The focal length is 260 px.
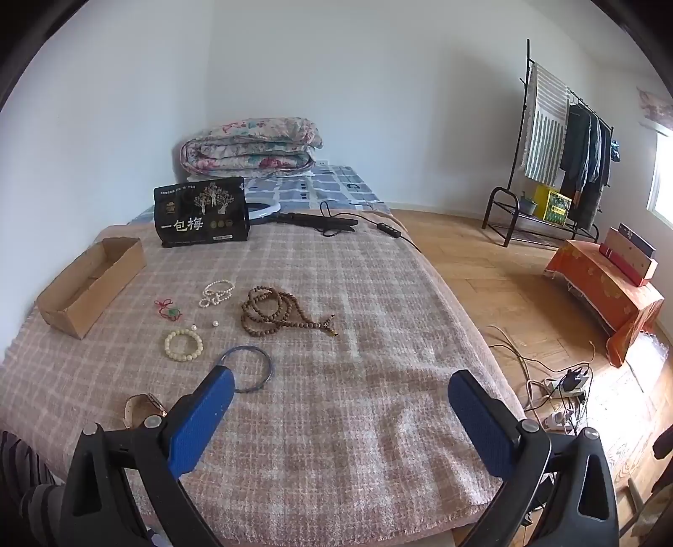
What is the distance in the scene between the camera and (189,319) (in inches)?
13.78

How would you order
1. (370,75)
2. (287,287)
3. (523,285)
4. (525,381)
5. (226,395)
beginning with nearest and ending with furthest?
1. (226,395)
2. (287,287)
3. (525,381)
4. (523,285)
5. (370,75)

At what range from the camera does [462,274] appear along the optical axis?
1203 mm

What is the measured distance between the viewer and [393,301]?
424 millimetres

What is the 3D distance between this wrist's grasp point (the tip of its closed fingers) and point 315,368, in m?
0.186

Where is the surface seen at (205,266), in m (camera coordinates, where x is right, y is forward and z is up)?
(-0.269, 0.473, 0.054)

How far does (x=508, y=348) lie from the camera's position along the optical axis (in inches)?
32.29

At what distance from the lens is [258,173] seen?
1197 mm

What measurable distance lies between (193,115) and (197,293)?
1.457 metres

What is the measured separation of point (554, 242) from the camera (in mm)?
1836

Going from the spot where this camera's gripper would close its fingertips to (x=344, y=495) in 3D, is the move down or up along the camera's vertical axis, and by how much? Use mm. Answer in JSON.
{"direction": "down", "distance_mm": 148}

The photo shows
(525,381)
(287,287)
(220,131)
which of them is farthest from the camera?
(220,131)

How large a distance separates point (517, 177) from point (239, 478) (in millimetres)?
2328

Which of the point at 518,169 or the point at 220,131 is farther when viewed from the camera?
the point at 518,169

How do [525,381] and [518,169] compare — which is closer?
[525,381]

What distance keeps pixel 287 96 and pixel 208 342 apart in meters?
1.685

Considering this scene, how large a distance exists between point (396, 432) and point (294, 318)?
21.4cm

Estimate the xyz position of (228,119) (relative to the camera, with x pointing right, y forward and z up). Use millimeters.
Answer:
(-747, 1338, 1165)

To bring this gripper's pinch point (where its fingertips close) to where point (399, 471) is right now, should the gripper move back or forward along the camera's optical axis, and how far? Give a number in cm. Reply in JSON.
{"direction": "forward", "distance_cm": 7.6}

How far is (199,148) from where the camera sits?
3.386ft

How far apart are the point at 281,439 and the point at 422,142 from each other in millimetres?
1978

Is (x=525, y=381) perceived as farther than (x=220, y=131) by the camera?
No

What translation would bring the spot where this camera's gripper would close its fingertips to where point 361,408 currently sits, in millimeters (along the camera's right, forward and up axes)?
(24, 135, -91)

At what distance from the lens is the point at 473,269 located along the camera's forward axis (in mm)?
1260

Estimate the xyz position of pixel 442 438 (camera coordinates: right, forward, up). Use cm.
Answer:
(11.3, 23.4, -15.9)

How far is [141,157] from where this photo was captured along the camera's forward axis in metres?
0.740

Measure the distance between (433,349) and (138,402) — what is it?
0.396 m
